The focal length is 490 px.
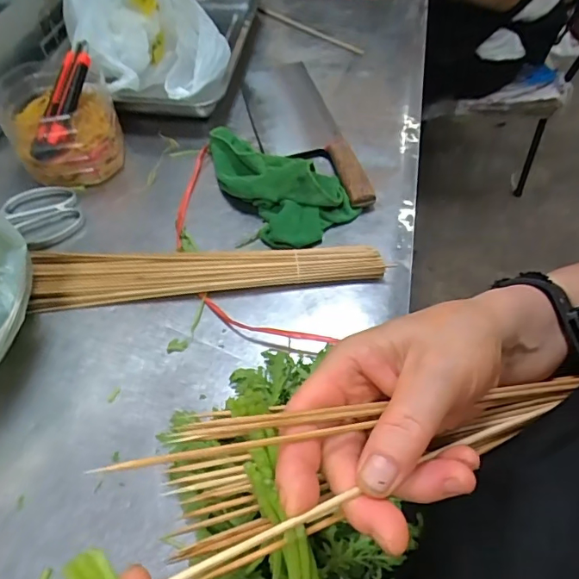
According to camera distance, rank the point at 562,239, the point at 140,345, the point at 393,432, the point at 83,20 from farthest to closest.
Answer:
the point at 562,239
the point at 83,20
the point at 140,345
the point at 393,432

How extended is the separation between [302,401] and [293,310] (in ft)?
1.051

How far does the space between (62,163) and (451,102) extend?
92.2 centimetres

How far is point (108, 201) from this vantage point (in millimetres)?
655

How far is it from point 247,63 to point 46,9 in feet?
1.046

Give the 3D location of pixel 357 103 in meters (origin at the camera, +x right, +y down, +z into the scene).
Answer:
(0.103, -0.281, 0.740)

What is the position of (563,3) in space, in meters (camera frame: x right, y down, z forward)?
(0.573, -0.599, 1.023)

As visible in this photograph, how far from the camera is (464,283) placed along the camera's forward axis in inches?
52.74

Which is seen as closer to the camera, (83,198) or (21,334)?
(21,334)

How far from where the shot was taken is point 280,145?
67.3 centimetres

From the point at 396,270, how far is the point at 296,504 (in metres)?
0.374

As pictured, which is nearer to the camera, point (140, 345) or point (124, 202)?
point (140, 345)

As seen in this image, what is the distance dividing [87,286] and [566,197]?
1.367 m

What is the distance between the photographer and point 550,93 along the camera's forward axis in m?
1.140

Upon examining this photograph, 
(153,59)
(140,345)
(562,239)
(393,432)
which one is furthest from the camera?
(562,239)

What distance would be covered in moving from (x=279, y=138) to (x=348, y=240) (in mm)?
205

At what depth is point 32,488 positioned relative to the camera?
1.397 ft

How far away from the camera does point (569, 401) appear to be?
22.7 centimetres

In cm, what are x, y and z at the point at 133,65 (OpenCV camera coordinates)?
(-25.0, -36.0, 78.5)

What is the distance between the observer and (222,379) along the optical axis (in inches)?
18.61

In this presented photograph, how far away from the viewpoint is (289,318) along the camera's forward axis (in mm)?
524

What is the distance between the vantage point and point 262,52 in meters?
0.855

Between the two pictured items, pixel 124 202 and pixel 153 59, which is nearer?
pixel 124 202
